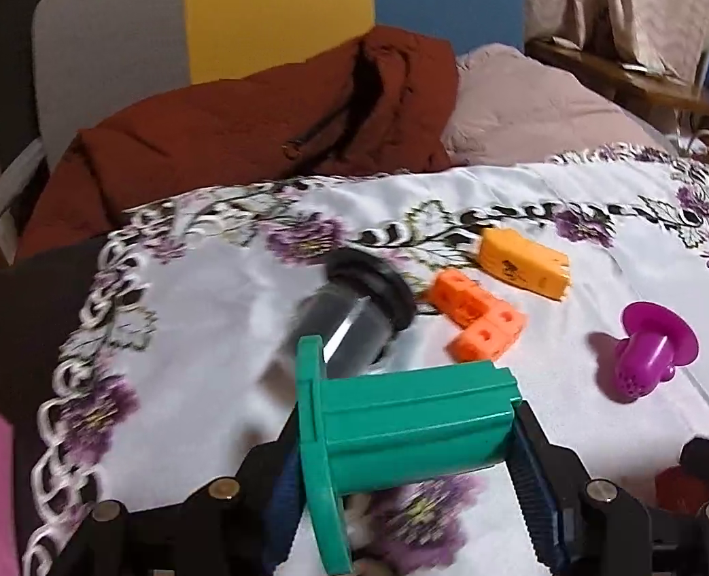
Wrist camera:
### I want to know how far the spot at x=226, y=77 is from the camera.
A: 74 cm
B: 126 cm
A: 74 cm

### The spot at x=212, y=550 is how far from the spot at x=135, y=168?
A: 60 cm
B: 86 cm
A: 60 cm

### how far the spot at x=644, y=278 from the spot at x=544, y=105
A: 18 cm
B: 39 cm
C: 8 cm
B: 39 cm

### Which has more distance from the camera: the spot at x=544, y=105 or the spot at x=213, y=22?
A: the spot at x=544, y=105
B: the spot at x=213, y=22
B: the spot at x=213, y=22

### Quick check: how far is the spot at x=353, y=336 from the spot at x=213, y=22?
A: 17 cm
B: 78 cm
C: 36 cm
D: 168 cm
B: 78 cm

